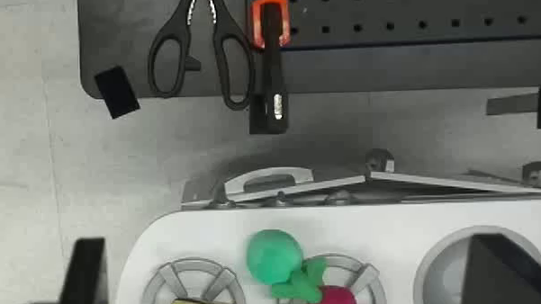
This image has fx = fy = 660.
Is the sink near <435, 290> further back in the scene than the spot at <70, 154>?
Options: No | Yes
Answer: No
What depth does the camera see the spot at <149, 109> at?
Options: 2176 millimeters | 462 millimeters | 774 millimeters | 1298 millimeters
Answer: 1298 millimeters
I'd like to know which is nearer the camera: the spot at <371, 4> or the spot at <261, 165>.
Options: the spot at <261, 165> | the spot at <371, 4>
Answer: the spot at <371, 4>
